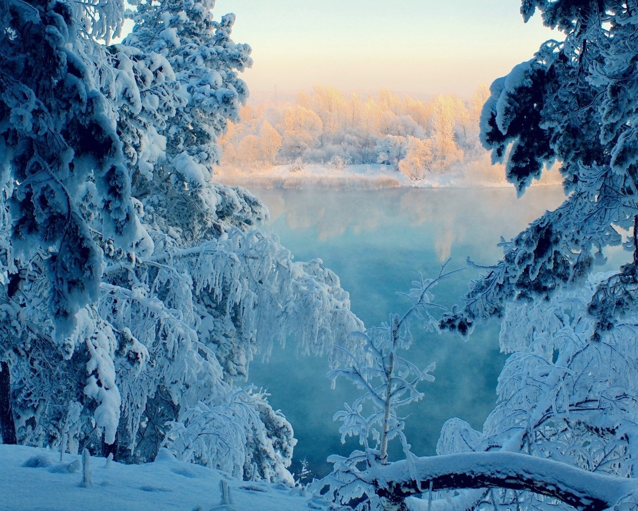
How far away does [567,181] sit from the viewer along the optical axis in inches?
169

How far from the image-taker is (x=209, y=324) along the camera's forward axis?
9250 mm

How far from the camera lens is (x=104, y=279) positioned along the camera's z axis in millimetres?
7773

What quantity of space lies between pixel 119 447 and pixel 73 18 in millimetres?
7845

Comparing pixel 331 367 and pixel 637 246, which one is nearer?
pixel 637 246

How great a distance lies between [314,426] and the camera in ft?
52.5

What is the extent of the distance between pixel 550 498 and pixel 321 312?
414 centimetres

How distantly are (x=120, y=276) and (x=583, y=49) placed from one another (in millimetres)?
7086

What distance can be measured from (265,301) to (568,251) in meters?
5.29

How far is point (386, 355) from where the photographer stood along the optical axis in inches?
143

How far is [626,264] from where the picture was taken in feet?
13.3

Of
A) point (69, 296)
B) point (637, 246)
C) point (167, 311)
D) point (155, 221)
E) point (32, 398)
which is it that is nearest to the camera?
point (69, 296)

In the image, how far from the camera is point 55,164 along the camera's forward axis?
267 cm

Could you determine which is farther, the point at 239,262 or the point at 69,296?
the point at 239,262

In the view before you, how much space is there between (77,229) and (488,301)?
3515 millimetres

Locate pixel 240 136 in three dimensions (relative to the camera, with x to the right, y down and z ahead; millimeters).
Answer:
(-11239, -16948, 69750)

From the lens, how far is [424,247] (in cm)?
2947

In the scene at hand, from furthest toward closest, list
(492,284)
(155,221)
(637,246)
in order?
(155,221)
(492,284)
(637,246)

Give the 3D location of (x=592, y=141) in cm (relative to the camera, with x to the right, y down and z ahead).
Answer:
(219, -91, 389)

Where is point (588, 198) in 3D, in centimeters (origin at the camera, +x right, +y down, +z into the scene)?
(203, -43, 368)

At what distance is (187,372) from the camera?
724 cm

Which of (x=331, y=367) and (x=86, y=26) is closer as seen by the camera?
(x=86, y=26)

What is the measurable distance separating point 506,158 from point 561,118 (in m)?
0.96
